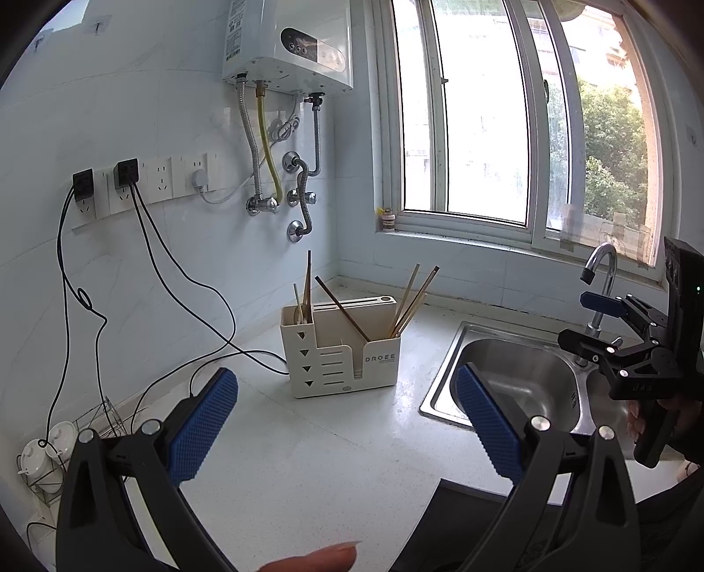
From where the camera stands, is the counter located at (308, 462) or the point at (224, 296) closer?
Answer: counter located at (308, 462)
Does the camera see the point at (516, 250) at a greater distance than the point at (405, 511)?
Answer: yep
Check whether the distance from the camera to the point at (320, 507) is below 0.6 meters.
Answer: yep
